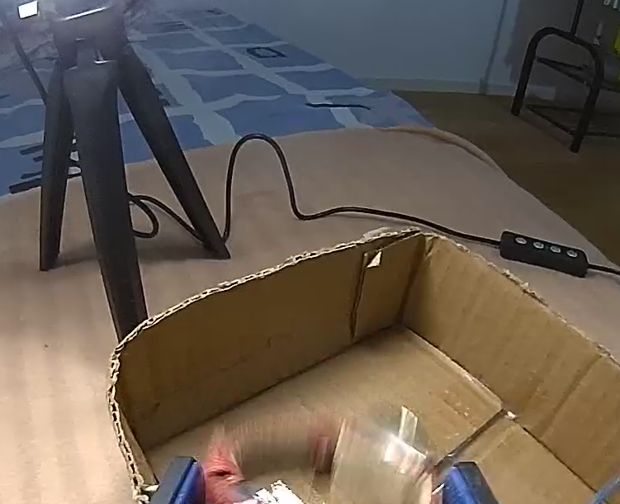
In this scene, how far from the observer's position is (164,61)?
78.2 centimetres

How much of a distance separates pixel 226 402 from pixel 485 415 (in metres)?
0.123

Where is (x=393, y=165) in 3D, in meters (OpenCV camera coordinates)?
(0.076, -0.081, 0.461)

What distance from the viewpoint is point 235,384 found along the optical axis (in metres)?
0.215

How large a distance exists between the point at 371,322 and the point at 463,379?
56 mm

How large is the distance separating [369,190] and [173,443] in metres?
0.274

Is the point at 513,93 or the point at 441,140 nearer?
the point at 441,140

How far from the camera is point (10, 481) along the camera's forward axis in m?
0.180

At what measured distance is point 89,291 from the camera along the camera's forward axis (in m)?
0.289

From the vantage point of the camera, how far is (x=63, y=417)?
213mm

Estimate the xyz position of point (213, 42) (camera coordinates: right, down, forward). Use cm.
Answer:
(-18.7, -41.7, 93.2)

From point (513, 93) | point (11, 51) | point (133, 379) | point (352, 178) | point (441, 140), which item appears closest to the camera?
point (133, 379)

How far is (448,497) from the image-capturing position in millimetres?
100

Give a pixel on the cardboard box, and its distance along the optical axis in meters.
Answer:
(603, 363), 0.189 meters

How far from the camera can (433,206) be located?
1.330 ft

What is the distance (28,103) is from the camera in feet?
2.031

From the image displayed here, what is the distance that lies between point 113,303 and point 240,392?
2.94 inches

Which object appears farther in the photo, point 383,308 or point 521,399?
point 383,308
